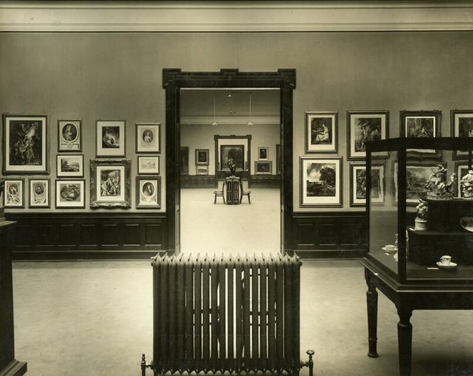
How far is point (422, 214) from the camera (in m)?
3.87
